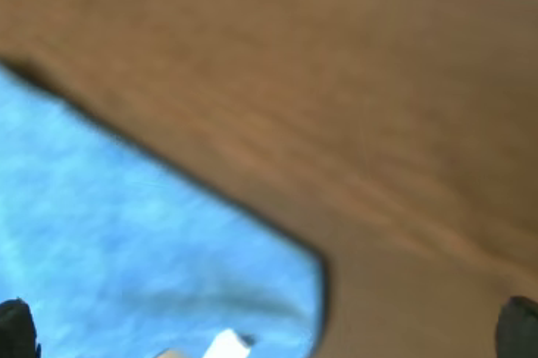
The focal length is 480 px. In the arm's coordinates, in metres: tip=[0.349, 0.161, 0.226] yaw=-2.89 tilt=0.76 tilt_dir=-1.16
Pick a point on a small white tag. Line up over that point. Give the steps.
Small white tag: pixel (228, 351)
Spot straight below the gripper: (313, 323)
Error right in the picture ≈ -0.057 m
Error up in the picture ≈ -0.018 m
Picture right, in the arm's axes = (cos(yaw), sin(yaw)) = (cos(-2.89), sin(-2.89)) = (-0.969, -0.249)
Picture up, in the arm's axes = (-sin(yaw), cos(yaw)) = (0.249, -0.969)
Move = error right · picture right + error up · picture up = -0.057 · (-0.969, -0.249) + (-0.018) · (0.249, -0.969) = (0.051, 0.032) m
New position = tip + move = (0.349, 0.161) + (0.051, 0.032) = (0.400, 0.193) m
Distance to move = √(0.051² + 0.032²) = 0.060 m
Lined up to begin with (within 0.02 m)? 0.060 ≥ 0.02, so no
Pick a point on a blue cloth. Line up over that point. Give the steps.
Blue cloth: pixel (81, 231)
Spot straight below the gripper: (313, 323)
Error right in the picture ≈ -0.170 m
Error up in the picture ≈ 0.064 m
Picture right, in the arm's axes = (cos(yaw), sin(yaw)) = (cos(-2.89), sin(-2.89)) = (-0.969, -0.249)
Picture up, in the arm's axes = (-sin(yaw), cos(yaw)) = (0.249, -0.969)
Move = error right · picture right + error up · picture up = -0.170 · (-0.969, -0.249) + 0.064 · (0.249, -0.969) = (0.181, -0.020) m
New position = tip + move = (0.349, 0.161) + (0.181, -0.020) = (0.530, 0.141) m
Distance to move = √(0.181² + (-0.020)²) = 0.182 m
Lined up to begin with (within 0.02 m)? 0.182 ≥ 0.02, so no
